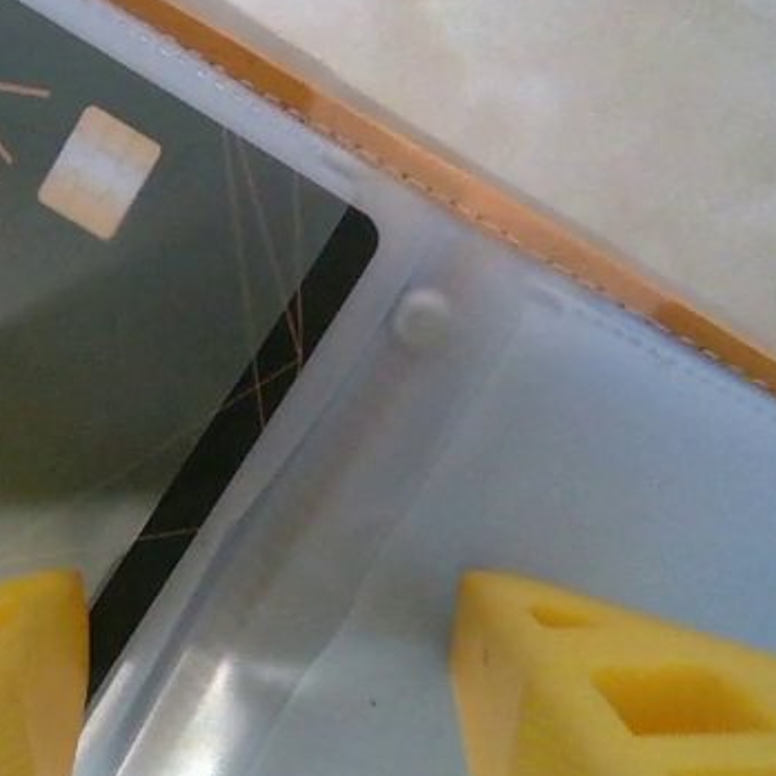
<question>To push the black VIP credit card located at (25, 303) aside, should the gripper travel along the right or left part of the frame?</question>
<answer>left</answer>
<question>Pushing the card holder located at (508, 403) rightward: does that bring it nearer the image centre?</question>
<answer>no</answer>
